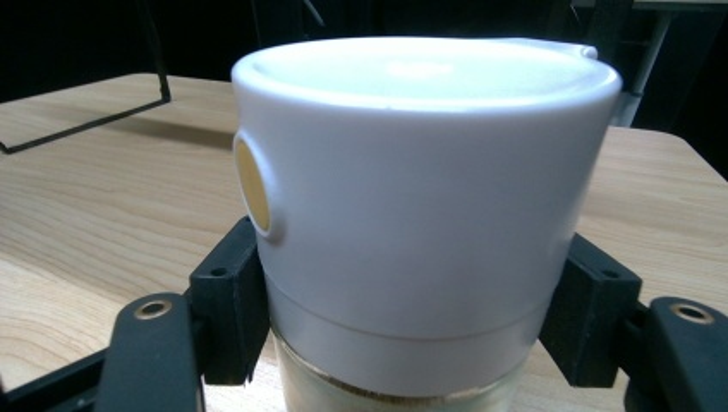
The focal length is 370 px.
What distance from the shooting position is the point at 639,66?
1460mm

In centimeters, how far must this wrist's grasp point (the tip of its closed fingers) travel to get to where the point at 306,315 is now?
5.5

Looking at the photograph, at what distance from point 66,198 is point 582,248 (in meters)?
0.29

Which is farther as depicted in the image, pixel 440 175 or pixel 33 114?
pixel 33 114

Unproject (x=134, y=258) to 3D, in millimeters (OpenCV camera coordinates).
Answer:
(-117, 27, 189)

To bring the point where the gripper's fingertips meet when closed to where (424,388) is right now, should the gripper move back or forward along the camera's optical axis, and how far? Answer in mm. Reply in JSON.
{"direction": "back", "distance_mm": 50}

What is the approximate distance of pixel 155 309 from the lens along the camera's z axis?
0.211 feet

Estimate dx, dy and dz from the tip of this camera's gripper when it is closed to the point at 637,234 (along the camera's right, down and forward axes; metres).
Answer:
(0.154, 0.010, 0.108)

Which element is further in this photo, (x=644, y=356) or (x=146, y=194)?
(x=146, y=194)

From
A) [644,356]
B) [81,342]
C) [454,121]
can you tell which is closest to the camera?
[454,121]

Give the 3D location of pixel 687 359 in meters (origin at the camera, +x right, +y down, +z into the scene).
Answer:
(0.045, 0.021, 0.052)

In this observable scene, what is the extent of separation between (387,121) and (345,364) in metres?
0.04

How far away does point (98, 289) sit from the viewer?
0.17 metres

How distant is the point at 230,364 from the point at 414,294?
40mm

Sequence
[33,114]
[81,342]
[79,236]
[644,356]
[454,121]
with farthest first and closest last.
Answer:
1. [33,114]
2. [79,236]
3. [81,342]
4. [644,356]
5. [454,121]

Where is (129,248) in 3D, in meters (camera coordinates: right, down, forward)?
(-0.124, 0.022, 0.197)

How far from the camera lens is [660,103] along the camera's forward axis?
5.304ft

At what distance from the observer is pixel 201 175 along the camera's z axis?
0.27m

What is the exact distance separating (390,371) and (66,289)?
179mm

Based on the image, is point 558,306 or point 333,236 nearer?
point 333,236

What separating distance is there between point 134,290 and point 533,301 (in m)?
0.17

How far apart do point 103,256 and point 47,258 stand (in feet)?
0.09

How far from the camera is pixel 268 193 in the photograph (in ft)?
0.18

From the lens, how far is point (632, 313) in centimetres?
6.7

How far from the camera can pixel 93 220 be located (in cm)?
21.9

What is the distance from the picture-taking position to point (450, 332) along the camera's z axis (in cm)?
5.7

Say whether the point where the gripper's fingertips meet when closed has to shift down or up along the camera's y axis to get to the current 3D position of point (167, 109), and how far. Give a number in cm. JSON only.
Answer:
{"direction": "up", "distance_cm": 11.1}
